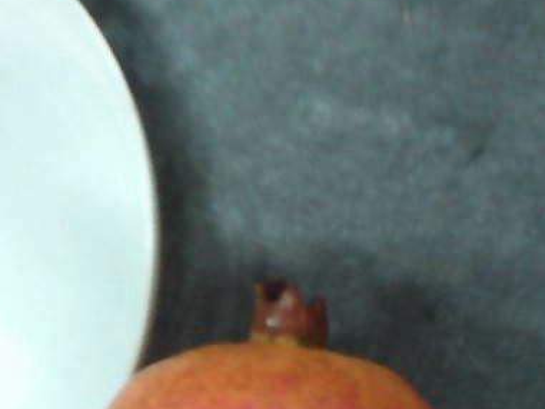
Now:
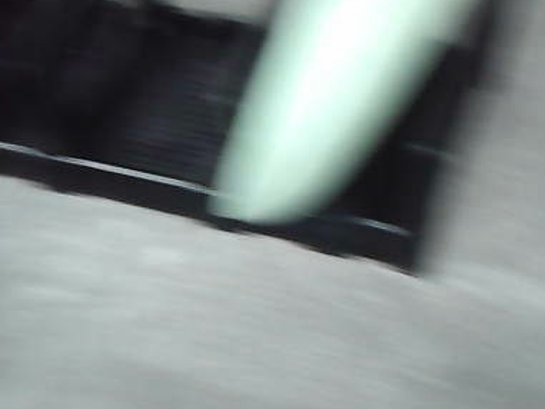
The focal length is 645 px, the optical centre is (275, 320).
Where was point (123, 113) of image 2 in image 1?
out of view
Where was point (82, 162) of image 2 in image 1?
out of view
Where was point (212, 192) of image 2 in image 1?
out of view
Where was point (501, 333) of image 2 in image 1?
out of view
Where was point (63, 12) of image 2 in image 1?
out of view
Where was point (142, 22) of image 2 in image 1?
out of view
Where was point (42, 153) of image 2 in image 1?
out of view
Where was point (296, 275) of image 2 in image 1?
out of view
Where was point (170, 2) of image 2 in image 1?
out of view
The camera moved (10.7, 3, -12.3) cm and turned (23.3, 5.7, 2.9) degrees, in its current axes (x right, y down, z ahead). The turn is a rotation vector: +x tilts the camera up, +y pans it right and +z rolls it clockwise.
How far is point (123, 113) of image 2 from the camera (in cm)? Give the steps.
In image 1: out of view, so can't triangulate
Depth by eye ≈ 33.3 cm
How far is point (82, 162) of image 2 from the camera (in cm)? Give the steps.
In image 1: out of view, so can't triangulate
Depth by eye ≈ 30.1 cm
